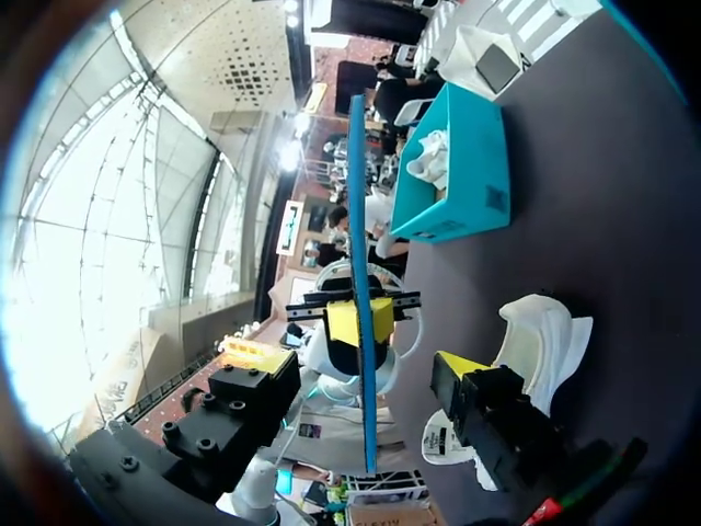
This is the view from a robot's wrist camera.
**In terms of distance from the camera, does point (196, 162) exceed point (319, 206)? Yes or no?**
no

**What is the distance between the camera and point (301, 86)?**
~14.9 feet

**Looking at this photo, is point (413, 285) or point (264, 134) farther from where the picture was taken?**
point (264, 134)

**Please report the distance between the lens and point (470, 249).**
~1.6 feet

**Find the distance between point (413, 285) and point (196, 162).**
~19.9 feet

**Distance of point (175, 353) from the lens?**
~12.0 feet

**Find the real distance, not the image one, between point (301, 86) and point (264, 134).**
~5.5 feet

